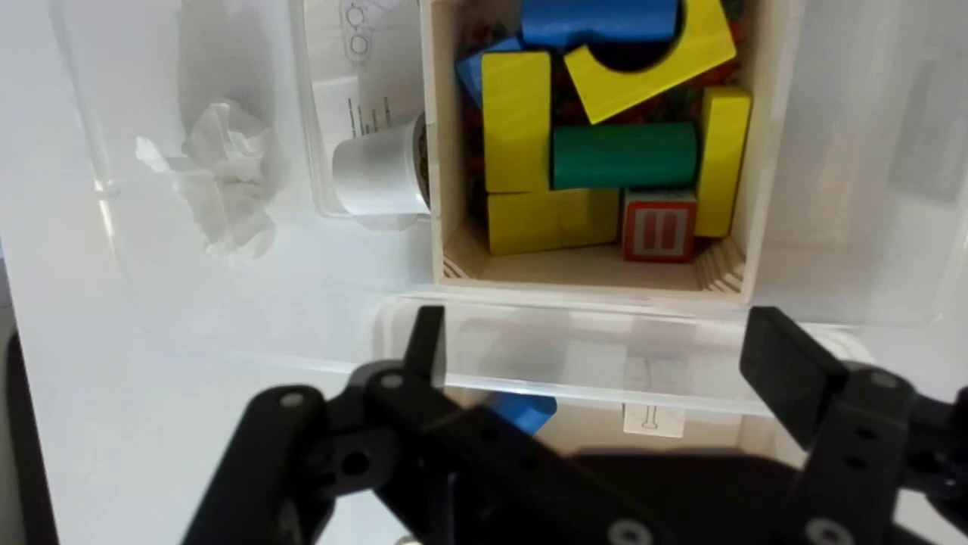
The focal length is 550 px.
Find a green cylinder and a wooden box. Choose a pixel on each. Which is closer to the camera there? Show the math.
Green cylinder: at (624, 155), depth ~ 24.1 cm
Wooden box: at (763, 182), depth ~ 21.0 cm
Depths: 21.0 < 24.1
Closer to the camera: wooden box
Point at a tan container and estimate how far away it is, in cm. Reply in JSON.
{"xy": [585, 431], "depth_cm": 34.4}
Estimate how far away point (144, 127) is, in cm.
32.4
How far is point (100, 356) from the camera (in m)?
0.395
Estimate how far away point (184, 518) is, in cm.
44.0
